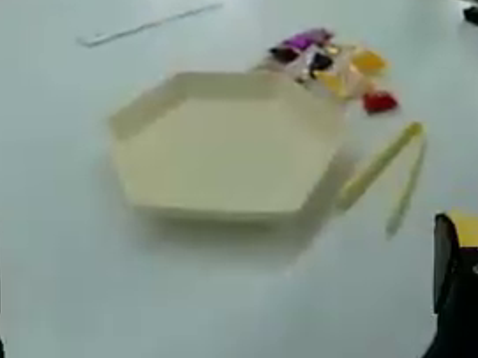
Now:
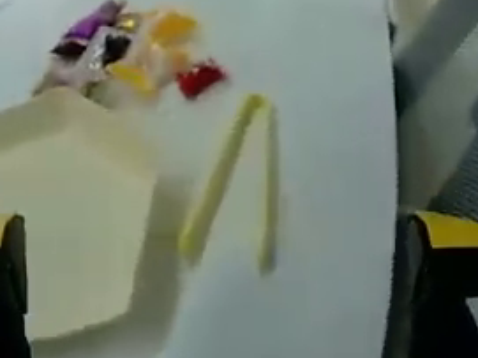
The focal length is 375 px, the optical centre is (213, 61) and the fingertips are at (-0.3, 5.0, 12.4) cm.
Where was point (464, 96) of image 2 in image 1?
out of view
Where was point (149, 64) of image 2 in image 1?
[346, 79]
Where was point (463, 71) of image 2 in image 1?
out of view
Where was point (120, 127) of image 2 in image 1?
[322, 109]
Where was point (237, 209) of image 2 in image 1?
[382, 189]
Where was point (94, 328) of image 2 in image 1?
[262, 220]
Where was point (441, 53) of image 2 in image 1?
out of view
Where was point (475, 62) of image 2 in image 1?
out of view
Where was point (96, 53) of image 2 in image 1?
[306, 61]
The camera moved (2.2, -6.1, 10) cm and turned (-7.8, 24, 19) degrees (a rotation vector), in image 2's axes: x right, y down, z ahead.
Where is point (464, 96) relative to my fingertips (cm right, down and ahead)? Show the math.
Same point in image 1: out of view, so can't triangulate
Depth by eye: about 23.6 cm
Right of the camera: about 19.0 cm
Down from the camera: about 2.6 cm
From the fingertips = (right, down, depth) - fingertips = (19.0, 2.6, 23.6) - (-0.3, 5.0, 12.4) = (19.3, -2.4, 11.2) cm
Is that point where the fingertips would close? no
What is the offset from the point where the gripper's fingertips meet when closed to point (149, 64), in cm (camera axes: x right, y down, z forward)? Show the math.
Same point in image 1: (346, 79)
Lens distortion: small
Without the rotation = (346, 79) rotated by (7.8, -24, -19) degrees = (177, 12)
Disparity in y = 12 - 64 = -52 px
Pixels from centre = 12 - 61 = -49 px
Depth = (focal length * move down - pixels from centre * move ahead) / disparity = (375 * (-6.1) - (-49) * 10) / (-52) = (-2287.5 - (-490)) / (-52) = -1797.5 / (-52) = 34.6 cm
Right of the camera = (x - centre x) * depth / focal length = (149 - 213) * 34.6 / 375 = -5.9 cm
Down from the camera = (y - centre y) * depth / focal length = (64 - 61) * 34.6 / 375 = 0.3 cm
From the fingertips = (right, down, depth) - fingertips = (-5.9, 0.3, 34.6) - (-0.3, 5.0, 12.4) = (-5.6, -4.7, 22.2) cm
Is that point where the fingertips would close? no
